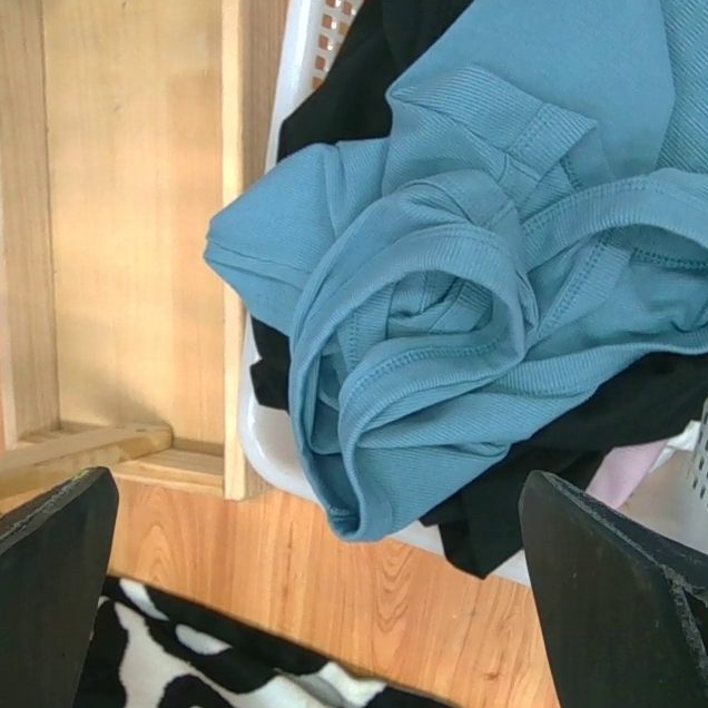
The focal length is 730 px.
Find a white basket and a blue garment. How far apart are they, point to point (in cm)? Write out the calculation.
White basket: pixel (699, 501), depth: about 35.2 cm
Blue garment: pixel (477, 256), depth: about 26.8 cm
Offset across the image: about 16.4 cm
Depth offset = 35.2 - 26.8 = 8.4 cm
Distance = sqrt(offset across the image^2 + depth offset^2) = sqrt(16.4^2 + 8.4^2) = 18.4 cm
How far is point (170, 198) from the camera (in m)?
0.543
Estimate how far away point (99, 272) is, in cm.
58.5
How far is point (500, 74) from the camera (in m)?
0.292
